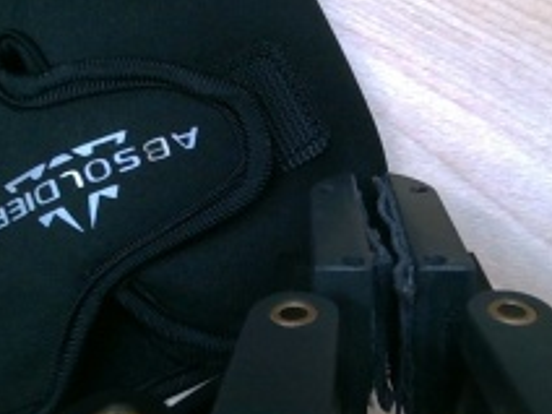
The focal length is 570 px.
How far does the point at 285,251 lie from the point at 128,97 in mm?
37

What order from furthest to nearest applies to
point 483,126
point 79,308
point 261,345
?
point 483,126 > point 79,308 > point 261,345

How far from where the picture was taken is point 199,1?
0.106 metres

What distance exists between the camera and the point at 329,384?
0.189 ft

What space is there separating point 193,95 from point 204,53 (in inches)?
0.40

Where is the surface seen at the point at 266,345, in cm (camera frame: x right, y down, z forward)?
(-0.1, 1.5, 6.4)

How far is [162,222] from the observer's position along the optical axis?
0.093 meters

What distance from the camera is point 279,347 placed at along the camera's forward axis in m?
0.063

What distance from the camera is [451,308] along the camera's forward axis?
73 millimetres

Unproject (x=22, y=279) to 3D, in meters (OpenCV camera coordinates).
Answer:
(-0.040, 0.011, 0.094)

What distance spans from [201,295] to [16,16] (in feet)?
0.204

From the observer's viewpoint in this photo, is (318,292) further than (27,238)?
No

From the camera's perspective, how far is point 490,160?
0.114m

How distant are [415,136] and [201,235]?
5.2cm

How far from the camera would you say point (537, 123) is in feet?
0.376

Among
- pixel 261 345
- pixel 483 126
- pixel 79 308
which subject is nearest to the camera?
pixel 261 345

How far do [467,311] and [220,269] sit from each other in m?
0.041

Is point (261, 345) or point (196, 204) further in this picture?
point (196, 204)

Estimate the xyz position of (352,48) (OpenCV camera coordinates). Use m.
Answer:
(0.017, -0.035, 0.122)

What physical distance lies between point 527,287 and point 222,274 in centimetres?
6.0

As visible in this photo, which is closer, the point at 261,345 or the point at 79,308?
the point at 261,345

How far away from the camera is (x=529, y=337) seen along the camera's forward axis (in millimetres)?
63

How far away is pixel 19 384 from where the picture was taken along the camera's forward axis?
0.300 ft
